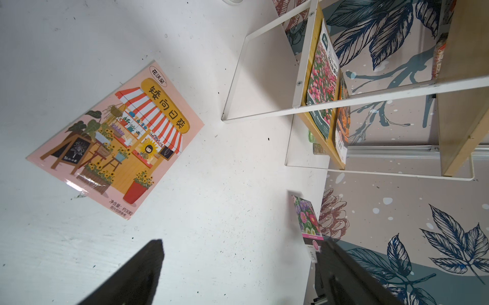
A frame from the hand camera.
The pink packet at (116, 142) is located 8.0 in from the end effector's fingertips.
